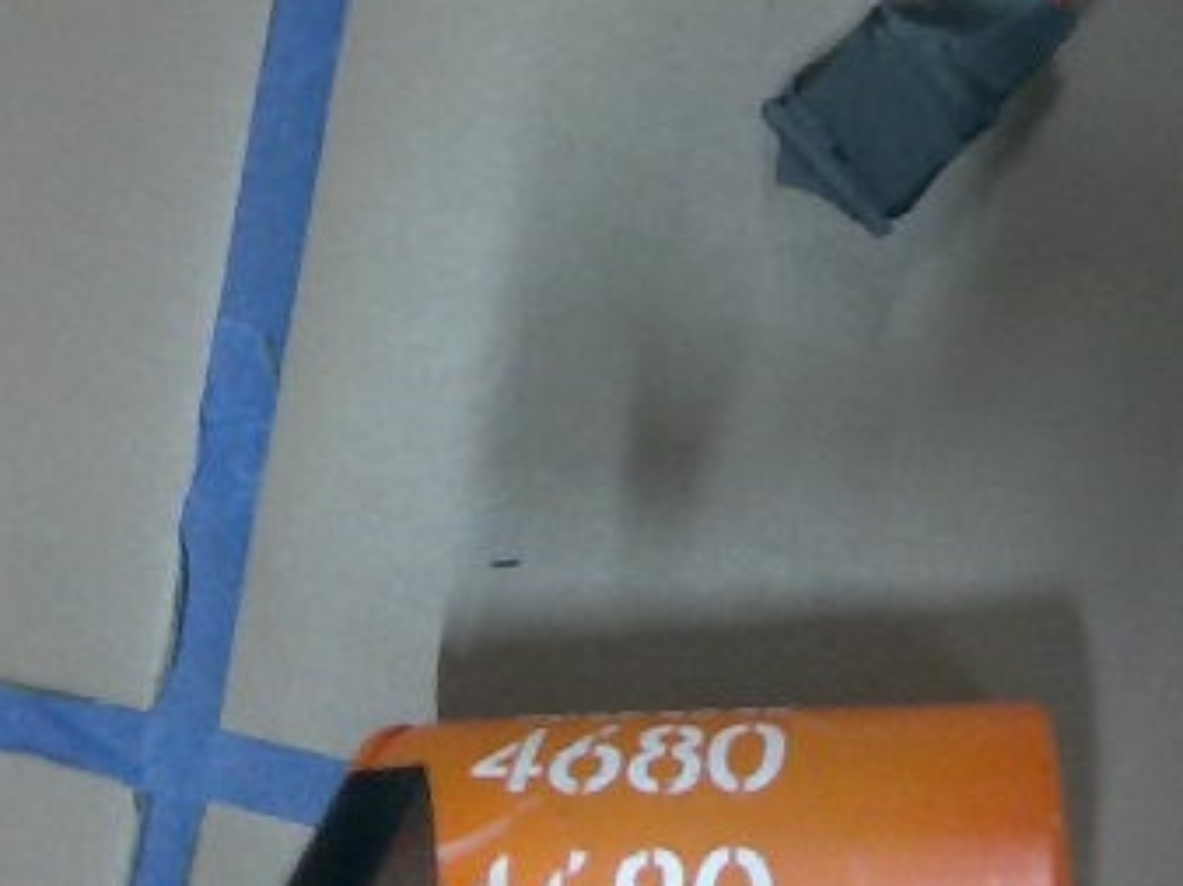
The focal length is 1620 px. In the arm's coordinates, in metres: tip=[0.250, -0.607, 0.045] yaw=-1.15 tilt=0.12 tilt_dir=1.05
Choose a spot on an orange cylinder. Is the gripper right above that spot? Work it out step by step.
Orange cylinder: pixel (715, 873)
Spot straight below the gripper: (916, 732)
Gap right in the picture ≈ -0.021 m
Gap up in the picture ≈ -0.012 m
Picture right, in the arm's axes = (cos(yaw), sin(yaw)) = (cos(-1.15), sin(-1.15)) = (0.408, -0.913)
Picture up, in the arm's axes = (-sin(yaw), cos(yaw)) = (0.913, 0.408)
Move = gap right × picture right + gap up × picture up = -0.021 × (0.408, -0.913) + (-0.012) × (0.913, 0.408) = (-0.020, 0.014) m
Goal = tip + move = (0.250, -0.607) + (-0.020, 0.014) = (0.230, -0.593) m
Distance to move = √((-0.020)² + 0.014²) = 0.024 m
Lined up (within 0.02 m)? 0.024 ≥ 0.02, so no
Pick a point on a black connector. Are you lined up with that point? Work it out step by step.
Black connector: pixel (887, 110)
Spot straight below the gripper: (916, 732)
Gap right in the picture ≈ -0.002 m
Gap up in the picture ≈ 0.069 m
Picture right, in the arm's axes = (cos(yaw), sin(yaw)) = (cos(-1.15), sin(-1.15)) = (0.408, -0.913)
Picture up, in the arm's axes = (-sin(yaw), cos(yaw)) = (0.913, 0.408)
Move = gap right × picture right + gap up × picture up = -0.002 × (0.408, -0.913) + 0.069 × (0.913, 0.408) = (0.062, 0.030) m
Goal = tip + move = (0.250, -0.607) + (0.062, 0.030) = (0.312, -0.577) m
Distance to move = √(0.062² + 0.030²) = 0.069 m
Lined up (within 0.02 m)? 0.069 ≥ 0.02, so no
